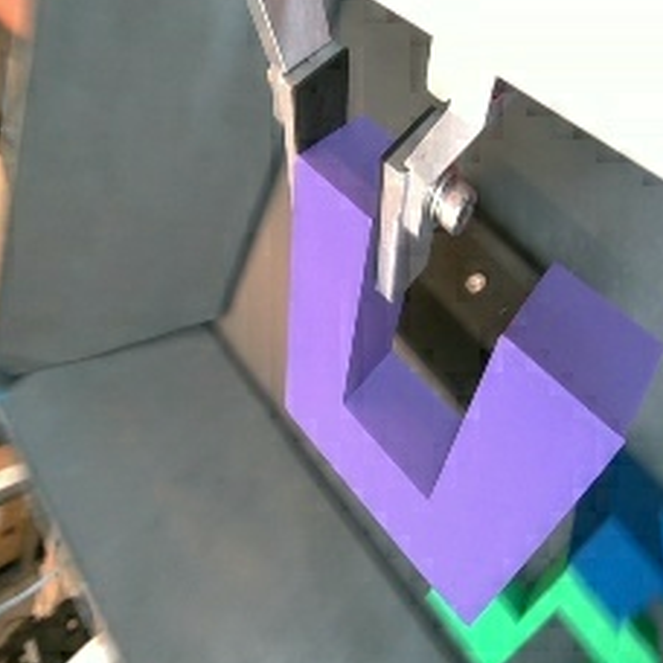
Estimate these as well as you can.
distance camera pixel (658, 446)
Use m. about 0.284 m
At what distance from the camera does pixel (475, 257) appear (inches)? about 12.8 in
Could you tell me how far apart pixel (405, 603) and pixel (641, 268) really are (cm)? about 26.6 cm
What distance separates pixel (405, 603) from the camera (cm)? about 38.9 cm
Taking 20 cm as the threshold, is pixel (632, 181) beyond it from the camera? yep
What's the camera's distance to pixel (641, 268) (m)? about 0.277 m
